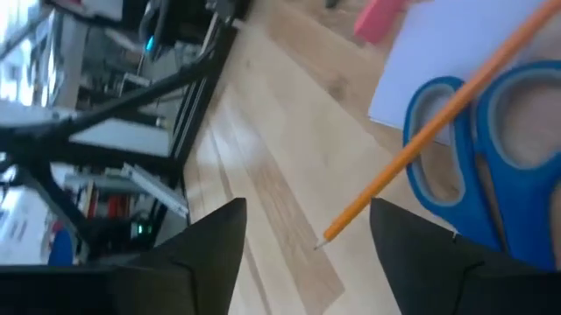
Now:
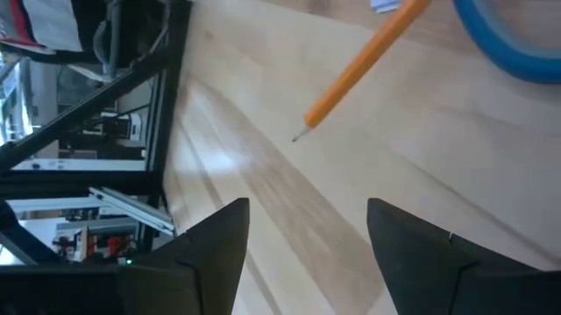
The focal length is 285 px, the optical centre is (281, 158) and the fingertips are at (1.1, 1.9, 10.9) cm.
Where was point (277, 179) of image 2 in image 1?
[273, 184]
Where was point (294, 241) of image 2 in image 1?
[283, 246]
